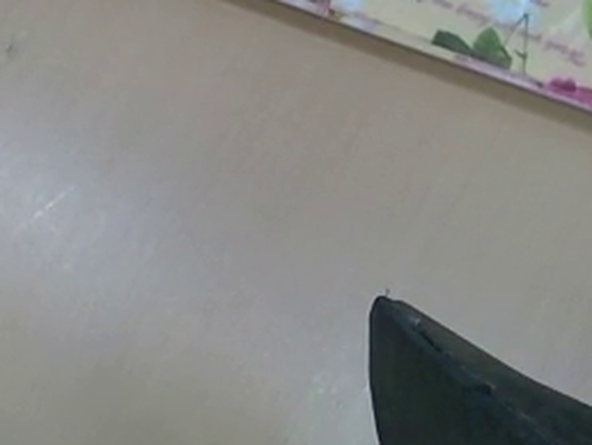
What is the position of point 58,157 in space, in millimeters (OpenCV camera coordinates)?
(-90, -25, 335)

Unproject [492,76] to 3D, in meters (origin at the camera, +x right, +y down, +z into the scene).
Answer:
(0.070, -0.053, 0.343)

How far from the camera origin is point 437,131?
1.128 feet

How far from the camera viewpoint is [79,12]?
1.143 feet

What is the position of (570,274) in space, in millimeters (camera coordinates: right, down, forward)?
(94, 18, 335)

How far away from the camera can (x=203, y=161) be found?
337 mm

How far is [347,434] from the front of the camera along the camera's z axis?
31.9 centimetres

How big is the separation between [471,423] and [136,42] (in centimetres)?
27.1

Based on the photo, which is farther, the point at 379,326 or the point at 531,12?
the point at 531,12

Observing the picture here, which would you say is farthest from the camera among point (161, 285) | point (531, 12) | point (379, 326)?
point (531, 12)

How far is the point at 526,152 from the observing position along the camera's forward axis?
343mm

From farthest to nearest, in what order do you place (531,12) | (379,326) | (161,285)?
(531,12) → (161,285) → (379,326)

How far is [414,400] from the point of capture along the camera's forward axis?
0.127 metres

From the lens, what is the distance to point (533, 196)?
1.116 feet

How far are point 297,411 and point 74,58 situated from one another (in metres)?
0.157

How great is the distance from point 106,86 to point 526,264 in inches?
6.57

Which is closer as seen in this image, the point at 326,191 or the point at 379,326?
the point at 379,326

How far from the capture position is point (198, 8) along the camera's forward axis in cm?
35.1

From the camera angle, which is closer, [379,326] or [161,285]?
[379,326]

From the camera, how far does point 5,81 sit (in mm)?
341

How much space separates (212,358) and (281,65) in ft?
0.372

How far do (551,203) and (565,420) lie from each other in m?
0.251

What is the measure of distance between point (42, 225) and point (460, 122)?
0.521 ft
